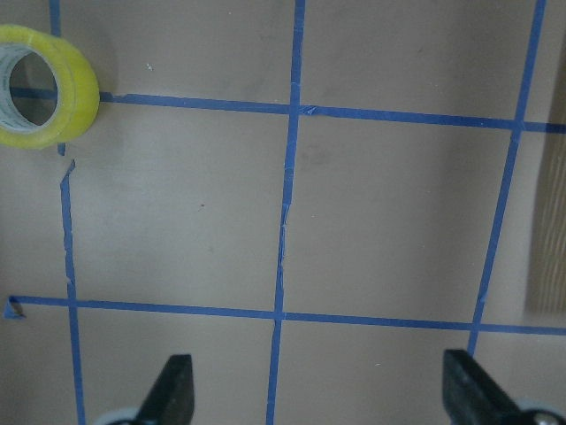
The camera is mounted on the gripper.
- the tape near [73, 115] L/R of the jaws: left
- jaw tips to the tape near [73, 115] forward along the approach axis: 245 mm
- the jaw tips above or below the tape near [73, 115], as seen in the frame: below
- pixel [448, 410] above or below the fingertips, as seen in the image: below
